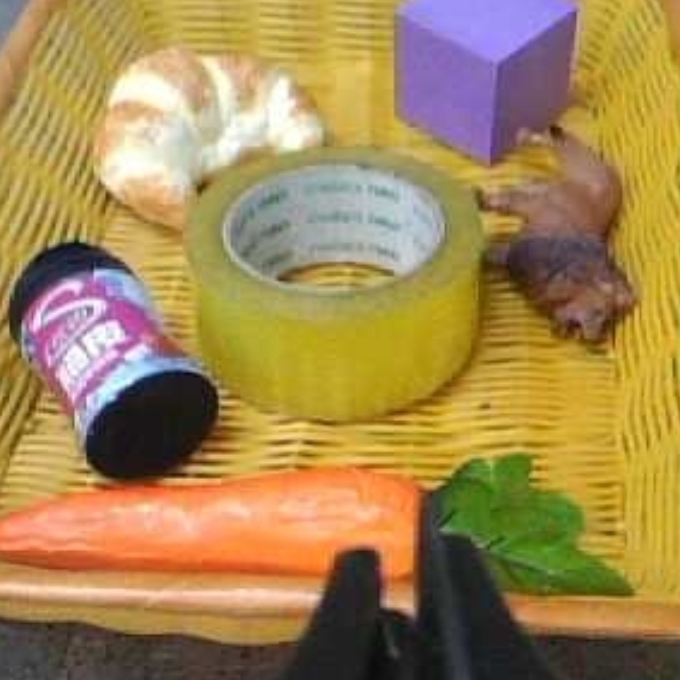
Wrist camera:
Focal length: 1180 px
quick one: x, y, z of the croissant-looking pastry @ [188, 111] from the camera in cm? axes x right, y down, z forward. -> (-8.3, -8.4, 49.8)
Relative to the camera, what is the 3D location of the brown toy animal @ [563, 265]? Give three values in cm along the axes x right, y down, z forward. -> (6.8, -1.8, 45.7)
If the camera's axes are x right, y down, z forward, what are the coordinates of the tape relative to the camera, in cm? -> (-2.7, 1.3, 40.1)
